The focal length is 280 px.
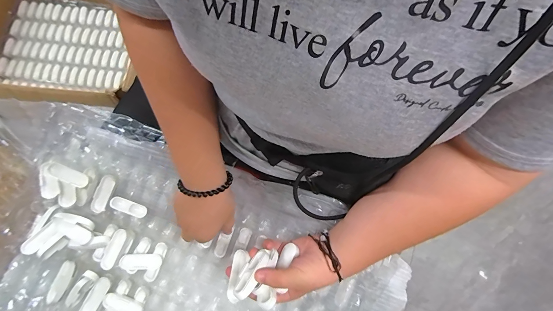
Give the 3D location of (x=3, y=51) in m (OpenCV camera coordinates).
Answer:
(-0.934, -0.355, 0.945)

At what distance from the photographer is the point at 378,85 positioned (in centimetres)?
18.9

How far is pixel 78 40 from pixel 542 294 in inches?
73.38

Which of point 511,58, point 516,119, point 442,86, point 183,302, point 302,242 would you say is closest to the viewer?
point 511,58

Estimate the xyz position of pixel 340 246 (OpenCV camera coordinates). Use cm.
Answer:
(8.4, 12.0, 36.6)

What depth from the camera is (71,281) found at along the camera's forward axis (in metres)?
0.449

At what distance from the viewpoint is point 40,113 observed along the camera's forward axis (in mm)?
745

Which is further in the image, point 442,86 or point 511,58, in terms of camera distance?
point 442,86

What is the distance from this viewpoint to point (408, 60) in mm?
175

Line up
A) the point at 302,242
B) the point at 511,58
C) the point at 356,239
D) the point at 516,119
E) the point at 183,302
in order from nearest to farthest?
the point at 511,58 < the point at 516,119 < the point at 356,239 < the point at 302,242 < the point at 183,302

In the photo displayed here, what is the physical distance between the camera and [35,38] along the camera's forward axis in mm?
971

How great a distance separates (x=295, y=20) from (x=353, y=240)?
28.2cm

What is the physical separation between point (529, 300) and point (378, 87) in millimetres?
1283

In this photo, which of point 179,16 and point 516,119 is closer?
point 179,16

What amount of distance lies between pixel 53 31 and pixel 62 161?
789 millimetres

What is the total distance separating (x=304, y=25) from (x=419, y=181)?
0.753ft

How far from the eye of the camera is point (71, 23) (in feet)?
3.230

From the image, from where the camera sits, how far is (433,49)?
168 mm

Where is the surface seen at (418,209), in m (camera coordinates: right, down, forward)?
(0.159, 0.060, 0.313)

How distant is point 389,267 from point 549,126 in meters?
0.265

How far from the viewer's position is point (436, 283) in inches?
39.21

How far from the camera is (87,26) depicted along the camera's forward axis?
3.212ft

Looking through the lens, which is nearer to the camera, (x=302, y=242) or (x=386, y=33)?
(x=386, y=33)
